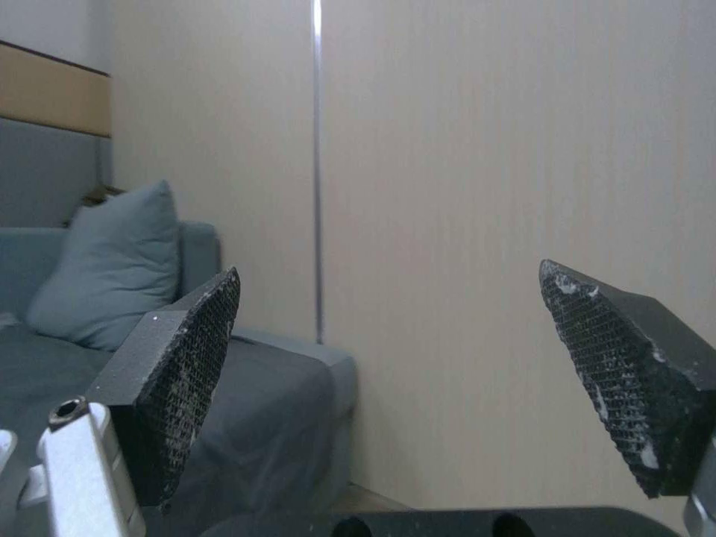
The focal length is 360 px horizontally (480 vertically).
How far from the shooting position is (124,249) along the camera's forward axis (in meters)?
1.098

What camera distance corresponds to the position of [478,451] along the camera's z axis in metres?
0.844

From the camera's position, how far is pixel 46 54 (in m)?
1.432

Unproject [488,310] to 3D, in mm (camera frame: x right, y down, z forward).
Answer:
(281, 63, 790)

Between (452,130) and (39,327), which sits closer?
(452,130)

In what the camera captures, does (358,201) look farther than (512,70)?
Yes

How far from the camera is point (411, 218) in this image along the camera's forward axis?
857 millimetres

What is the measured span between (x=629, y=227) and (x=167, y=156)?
1.358 m

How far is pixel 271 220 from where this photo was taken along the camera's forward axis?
108.4cm

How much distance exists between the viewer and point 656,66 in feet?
1.960

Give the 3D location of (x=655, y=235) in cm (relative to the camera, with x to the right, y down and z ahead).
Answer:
(50.7, -4.8, 61.9)

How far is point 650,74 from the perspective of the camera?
1.973 ft

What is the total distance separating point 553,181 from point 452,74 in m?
0.261

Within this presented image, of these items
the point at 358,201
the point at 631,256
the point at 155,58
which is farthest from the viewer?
the point at 155,58

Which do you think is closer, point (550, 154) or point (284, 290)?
point (550, 154)

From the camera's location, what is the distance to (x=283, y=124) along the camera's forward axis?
3.327ft

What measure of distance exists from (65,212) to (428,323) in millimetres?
1544

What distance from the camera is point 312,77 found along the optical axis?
0.942m

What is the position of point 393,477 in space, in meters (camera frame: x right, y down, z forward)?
(0.091, 0.411, 0.971)

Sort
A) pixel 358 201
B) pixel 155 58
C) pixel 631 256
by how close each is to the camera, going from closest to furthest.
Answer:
pixel 631 256 → pixel 358 201 → pixel 155 58

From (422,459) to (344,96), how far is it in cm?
70.9

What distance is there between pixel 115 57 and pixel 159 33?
0.302 metres

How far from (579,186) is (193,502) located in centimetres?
79.6
